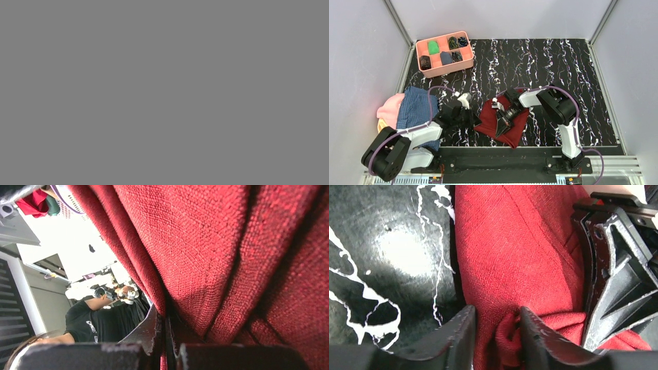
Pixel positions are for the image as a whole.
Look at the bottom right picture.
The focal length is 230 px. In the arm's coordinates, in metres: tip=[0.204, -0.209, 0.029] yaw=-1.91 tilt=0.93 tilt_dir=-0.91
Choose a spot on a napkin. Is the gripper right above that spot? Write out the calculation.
Napkin: at (513, 245)
Where the gripper would land: (499, 312)
Gap right in the image ≈ 0.019 m
Gap up in the image ≈ 0.044 m
Image right, in the arm's axes = (cos(yaw), sin(yaw)) = (cos(-1.91), sin(-1.91)) = (-0.333, -0.943)
Image up, in the arm's axes = (-sin(yaw), cos(yaw)) = (0.943, -0.333)
Move = gap right × image right + gap up × image up = 0.019 × (-0.333, -0.943) + 0.044 × (0.943, -0.333) = (0.035, -0.033) m
Target = tip + move = (0.204, -0.209) + (0.035, -0.033) = (0.239, -0.242) m
Distance to move = √(0.035² + (-0.033)²) = 0.048 m
Lined up (within 0.02 m)? 0.048 ≥ 0.02, so no
